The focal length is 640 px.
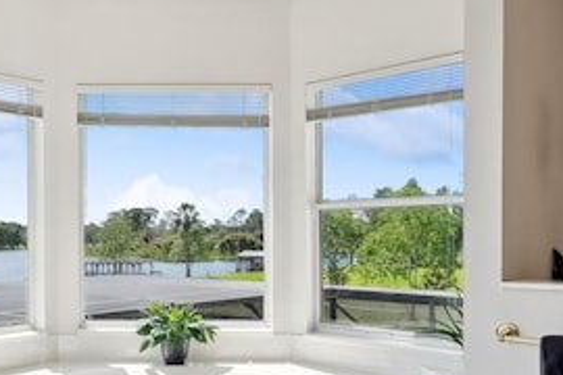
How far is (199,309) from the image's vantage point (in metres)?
3.70

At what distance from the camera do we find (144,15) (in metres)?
3.59

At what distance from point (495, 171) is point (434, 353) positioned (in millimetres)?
1339

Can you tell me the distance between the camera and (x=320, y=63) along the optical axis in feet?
11.9

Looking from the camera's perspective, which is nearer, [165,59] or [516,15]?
[516,15]

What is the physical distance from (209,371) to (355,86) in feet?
5.51

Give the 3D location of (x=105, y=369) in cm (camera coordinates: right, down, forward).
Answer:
(-91, 95, 316)

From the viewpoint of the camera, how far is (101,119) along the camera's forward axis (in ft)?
11.7

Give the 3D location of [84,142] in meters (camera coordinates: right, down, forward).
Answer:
(-1.13, -0.26, 3.56)

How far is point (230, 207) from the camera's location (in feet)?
12.2

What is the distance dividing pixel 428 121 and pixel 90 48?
1.82m

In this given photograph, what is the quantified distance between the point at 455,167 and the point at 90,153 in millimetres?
1910

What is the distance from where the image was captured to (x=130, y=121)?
3598 millimetres

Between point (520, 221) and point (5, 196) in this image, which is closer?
point (520, 221)

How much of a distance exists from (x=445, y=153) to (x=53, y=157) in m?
2.03

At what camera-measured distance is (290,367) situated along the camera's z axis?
3440 mm

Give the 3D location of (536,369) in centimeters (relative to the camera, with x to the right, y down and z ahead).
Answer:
(75, 56, 211)

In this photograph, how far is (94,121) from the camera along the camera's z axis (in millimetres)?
3543

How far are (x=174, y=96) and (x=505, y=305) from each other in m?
2.16

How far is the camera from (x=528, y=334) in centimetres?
214
